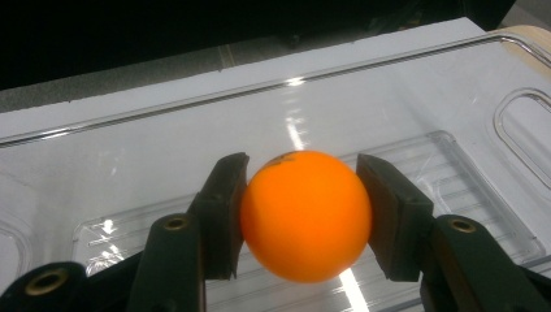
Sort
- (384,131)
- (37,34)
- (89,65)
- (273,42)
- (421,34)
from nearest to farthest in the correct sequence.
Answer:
1. (384,131)
2. (421,34)
3. (37,34)
4. (89,65)
5. (273,42)

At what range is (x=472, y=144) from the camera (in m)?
0.19

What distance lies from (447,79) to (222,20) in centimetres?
103.4

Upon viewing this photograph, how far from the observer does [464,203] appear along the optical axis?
0.548 ft

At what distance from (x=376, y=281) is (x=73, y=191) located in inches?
7.50

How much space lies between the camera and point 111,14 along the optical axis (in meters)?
0.97

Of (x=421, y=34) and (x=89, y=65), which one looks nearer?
(x=421, y=34)

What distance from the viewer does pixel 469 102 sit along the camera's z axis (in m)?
0.21

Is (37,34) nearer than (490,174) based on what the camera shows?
No

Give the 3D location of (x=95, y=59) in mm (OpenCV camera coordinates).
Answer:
(-706, -380, 1103)

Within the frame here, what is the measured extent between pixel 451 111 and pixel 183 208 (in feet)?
0.66

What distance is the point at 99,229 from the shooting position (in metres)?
0.17

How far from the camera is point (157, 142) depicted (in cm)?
20.1

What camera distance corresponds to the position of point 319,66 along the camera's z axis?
0.25 meters

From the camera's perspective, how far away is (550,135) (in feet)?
0.64

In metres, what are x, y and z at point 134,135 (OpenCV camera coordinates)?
(-0.102, -0.015, 0.205)

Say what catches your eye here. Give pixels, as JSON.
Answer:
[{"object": "orange ball", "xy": [306, 215]}, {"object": "clear tray", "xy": [416, 98]}]

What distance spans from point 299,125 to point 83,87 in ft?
4.34
